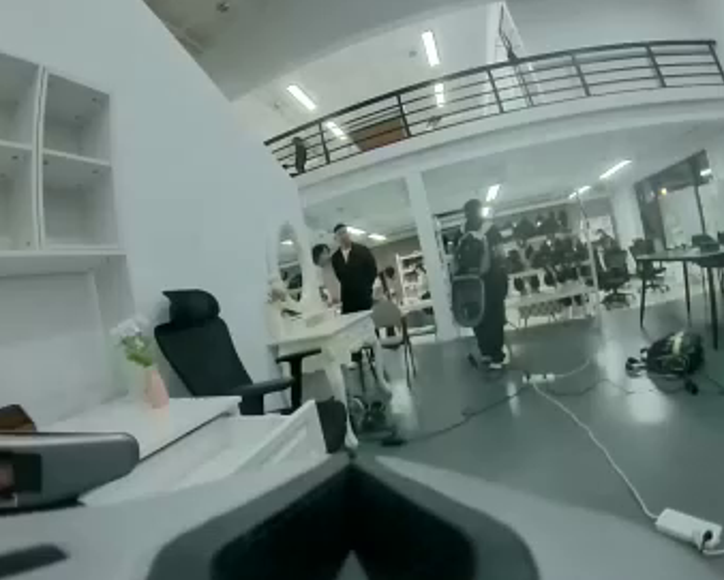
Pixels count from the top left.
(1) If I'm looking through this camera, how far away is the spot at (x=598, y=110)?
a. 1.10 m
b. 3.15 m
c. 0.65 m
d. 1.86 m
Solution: b
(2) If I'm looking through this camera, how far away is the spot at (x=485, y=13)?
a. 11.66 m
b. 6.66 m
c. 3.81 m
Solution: c
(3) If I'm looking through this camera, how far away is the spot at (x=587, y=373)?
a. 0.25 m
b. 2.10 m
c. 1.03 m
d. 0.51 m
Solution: b
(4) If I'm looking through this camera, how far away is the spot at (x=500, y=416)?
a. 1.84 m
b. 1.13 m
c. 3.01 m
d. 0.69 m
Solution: a
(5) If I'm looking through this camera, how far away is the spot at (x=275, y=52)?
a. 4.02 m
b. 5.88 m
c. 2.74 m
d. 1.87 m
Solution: a
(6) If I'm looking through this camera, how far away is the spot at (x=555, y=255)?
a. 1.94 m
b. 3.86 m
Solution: b
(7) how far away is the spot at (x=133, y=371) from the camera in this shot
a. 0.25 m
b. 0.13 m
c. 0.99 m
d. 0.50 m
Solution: c
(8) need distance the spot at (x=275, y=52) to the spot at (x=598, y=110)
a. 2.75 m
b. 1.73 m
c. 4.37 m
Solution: c
